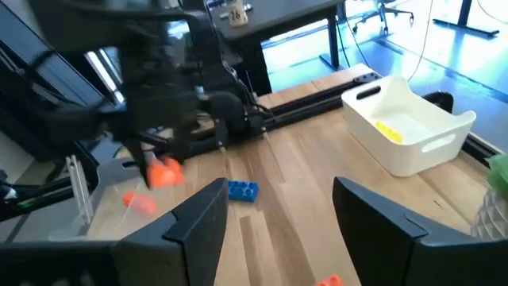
TCP correction for the blue brick: left 1 in, down 8 in
the blue brick offset from the fingertips along pointing direction: 13 in
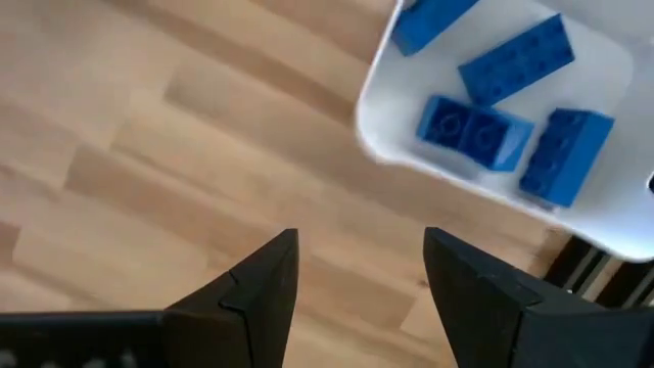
TCP correction for the blue block @ (523, 60): right 5 in, up 2 in
the blue block @ (523, 60) offset from the fingertips along pointing direction: 5 in
